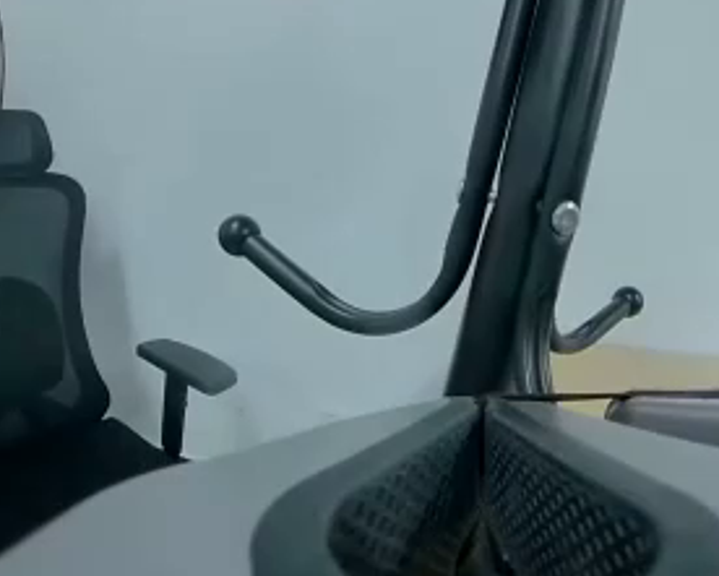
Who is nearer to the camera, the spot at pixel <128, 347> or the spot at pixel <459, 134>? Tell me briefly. It looks like the spot at pixel <459, 134> is nearer.
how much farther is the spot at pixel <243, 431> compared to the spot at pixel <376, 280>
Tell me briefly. About 256 mm.
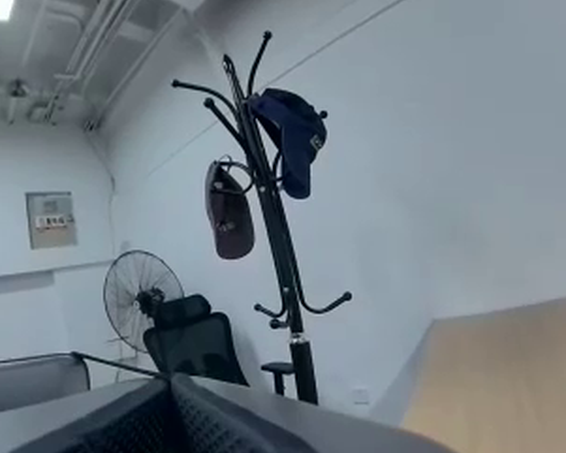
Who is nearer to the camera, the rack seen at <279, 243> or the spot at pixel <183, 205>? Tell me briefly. It looks like the rack seen at <279, 243> is nearer.
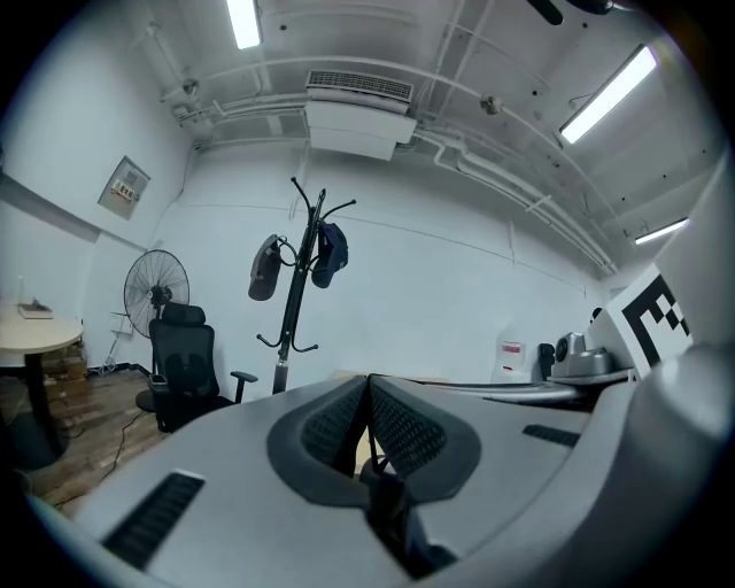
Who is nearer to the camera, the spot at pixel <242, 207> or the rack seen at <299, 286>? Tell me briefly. It looks like the rack seen at <299, 286> is nearer.
